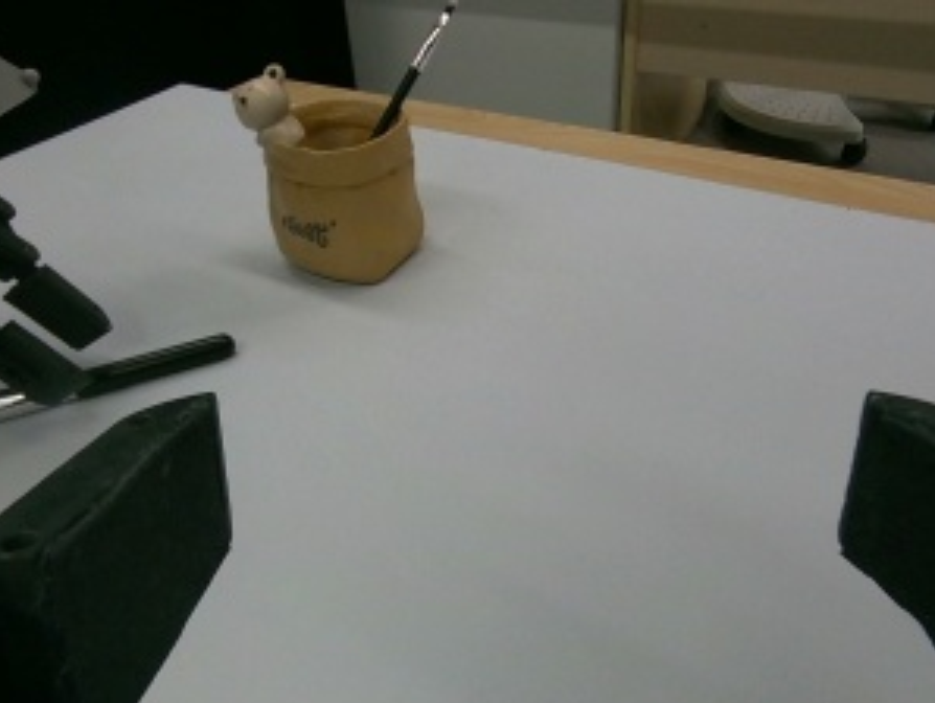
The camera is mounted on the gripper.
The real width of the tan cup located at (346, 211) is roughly three inches.
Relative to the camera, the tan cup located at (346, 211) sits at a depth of thirteen inches.
